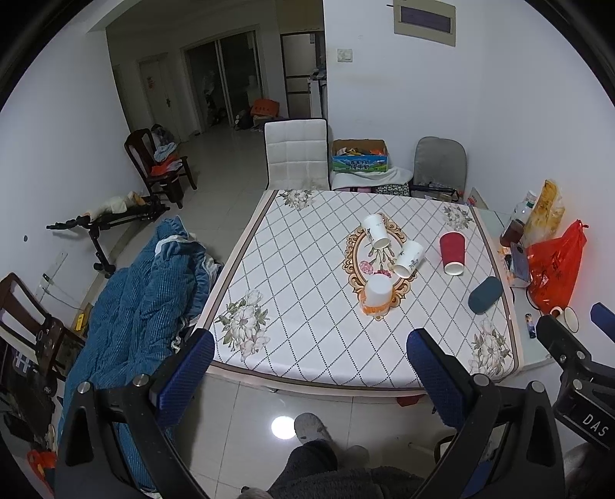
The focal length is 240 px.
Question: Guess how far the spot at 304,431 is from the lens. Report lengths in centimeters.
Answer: 93.3 cm.

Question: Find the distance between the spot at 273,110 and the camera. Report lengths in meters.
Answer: 3.201 m.

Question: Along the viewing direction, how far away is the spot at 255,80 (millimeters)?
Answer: 2932 mm.

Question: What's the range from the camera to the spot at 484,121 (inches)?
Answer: 37.6 in.

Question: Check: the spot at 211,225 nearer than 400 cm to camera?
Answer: Yes.

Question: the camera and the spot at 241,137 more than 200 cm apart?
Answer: Yes.

